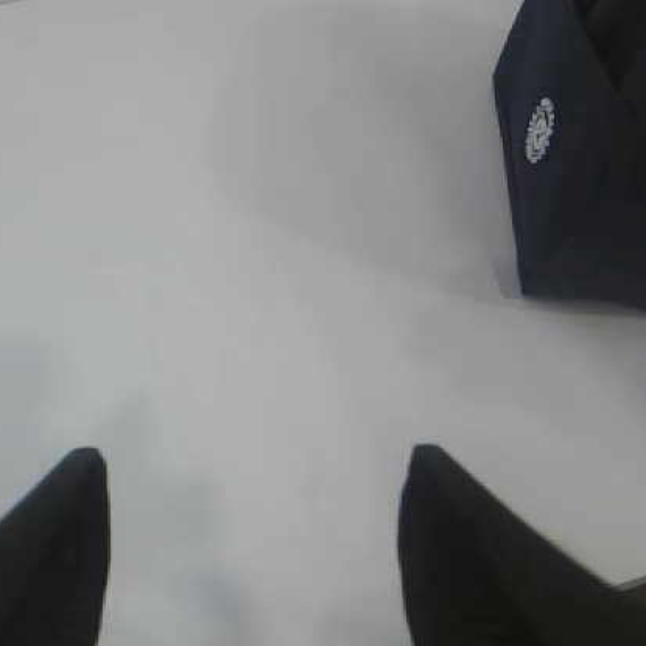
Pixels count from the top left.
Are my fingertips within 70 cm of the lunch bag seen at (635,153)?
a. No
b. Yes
b. Yes
